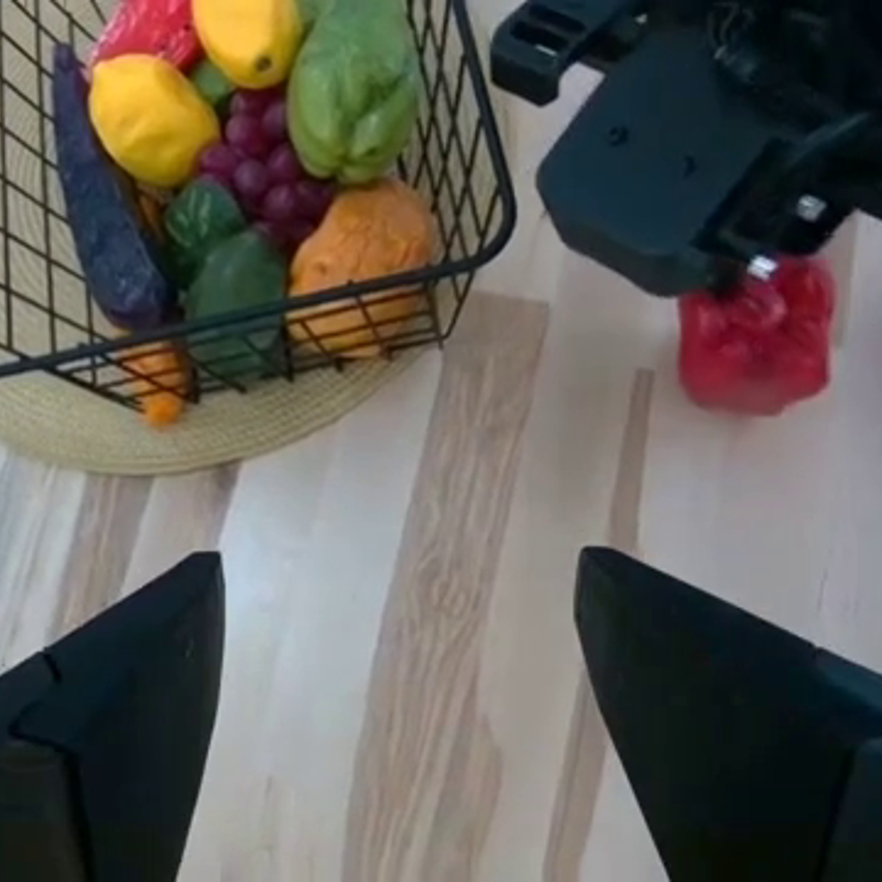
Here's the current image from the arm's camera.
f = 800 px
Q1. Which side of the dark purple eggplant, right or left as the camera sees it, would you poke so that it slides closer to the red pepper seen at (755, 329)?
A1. Left

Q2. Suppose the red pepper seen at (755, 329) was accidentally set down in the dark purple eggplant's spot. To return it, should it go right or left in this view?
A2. Right

